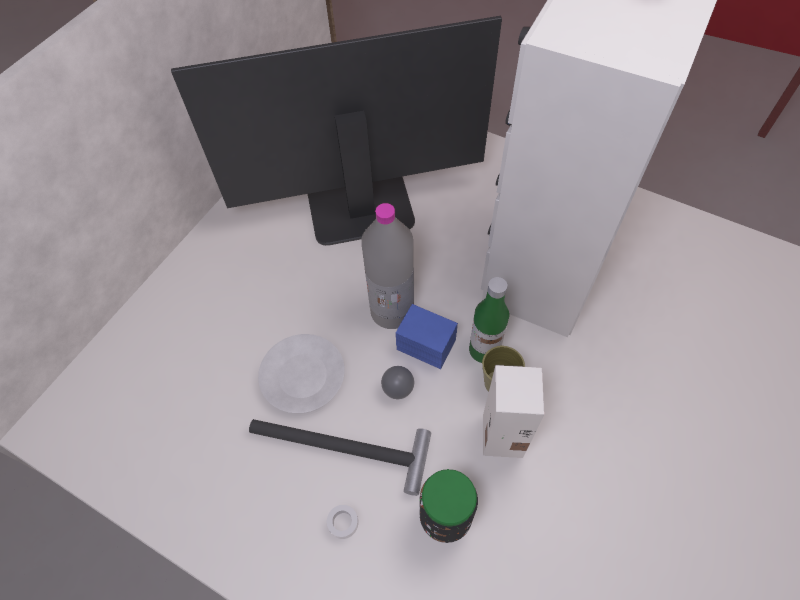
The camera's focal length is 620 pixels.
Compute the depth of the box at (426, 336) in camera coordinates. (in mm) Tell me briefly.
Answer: The box at (426, 336) appears at a camera distance of 1123 millimeters.
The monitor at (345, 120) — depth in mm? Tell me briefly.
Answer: The camera is separated from the monitor at (345, 120) by 1121 millimeters.
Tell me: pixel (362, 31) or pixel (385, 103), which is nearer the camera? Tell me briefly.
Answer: Looking at pixel (362, 31) and pixel (385, 103), what sits nearer the lens is pixel (385, 103).
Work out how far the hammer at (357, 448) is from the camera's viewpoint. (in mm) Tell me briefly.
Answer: Measured from the camera, the hammer at (357, 448) is 1066 millimeters away.
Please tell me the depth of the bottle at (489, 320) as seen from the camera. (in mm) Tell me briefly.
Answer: The bottle at (489, 320) sits 1042 millimeters from the camera.
